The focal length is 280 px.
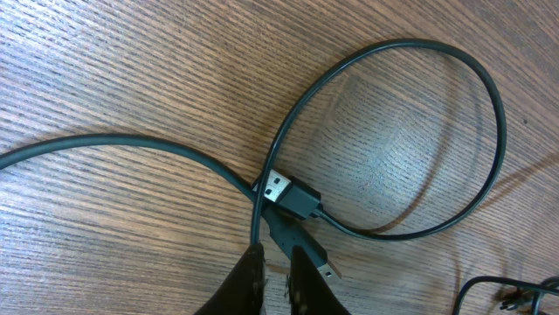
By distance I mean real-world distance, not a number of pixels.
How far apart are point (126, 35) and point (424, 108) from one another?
128mm

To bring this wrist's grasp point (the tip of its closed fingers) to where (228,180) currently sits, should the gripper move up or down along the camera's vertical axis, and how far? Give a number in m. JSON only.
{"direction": "up", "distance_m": 0.025}

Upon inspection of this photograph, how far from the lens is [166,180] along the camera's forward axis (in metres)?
0.111

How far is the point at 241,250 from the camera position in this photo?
13.2 centimetres

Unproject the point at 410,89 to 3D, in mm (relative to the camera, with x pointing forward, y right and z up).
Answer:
(129, 60, 31)

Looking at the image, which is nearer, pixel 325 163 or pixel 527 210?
pixel 325 163

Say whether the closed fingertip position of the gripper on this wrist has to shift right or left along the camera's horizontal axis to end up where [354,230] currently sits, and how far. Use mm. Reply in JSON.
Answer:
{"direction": "right", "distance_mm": 39}

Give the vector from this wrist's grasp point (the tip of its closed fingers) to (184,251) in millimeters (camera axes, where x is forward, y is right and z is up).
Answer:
(28, -41, -7)

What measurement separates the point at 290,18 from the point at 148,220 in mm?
96

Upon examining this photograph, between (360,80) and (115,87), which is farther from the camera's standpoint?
(360,80)

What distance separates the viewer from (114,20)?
3.52 inches

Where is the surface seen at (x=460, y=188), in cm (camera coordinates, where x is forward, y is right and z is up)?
(16.1, 10.3, -1.7)

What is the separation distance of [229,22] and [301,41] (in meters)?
0.028

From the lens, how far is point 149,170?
108 mm

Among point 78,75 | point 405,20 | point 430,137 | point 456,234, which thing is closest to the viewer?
point 78,75

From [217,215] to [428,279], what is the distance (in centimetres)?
14.5

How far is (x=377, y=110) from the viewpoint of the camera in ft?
0.419

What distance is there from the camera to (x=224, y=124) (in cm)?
11.0

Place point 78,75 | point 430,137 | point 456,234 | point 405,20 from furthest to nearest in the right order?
point 456,234
point 430,137
point 405,20
point 78,75

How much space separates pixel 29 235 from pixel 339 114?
129mm

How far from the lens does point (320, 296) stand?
0.061 meters

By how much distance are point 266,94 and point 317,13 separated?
3.6cm

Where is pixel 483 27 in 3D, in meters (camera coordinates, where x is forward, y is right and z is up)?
(0.129, 0.094, 0.060)

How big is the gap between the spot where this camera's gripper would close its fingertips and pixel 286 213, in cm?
3.5

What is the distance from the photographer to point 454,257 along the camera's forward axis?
0.180 m

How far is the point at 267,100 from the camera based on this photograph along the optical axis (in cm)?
11.2

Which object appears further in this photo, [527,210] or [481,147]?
[527,210]
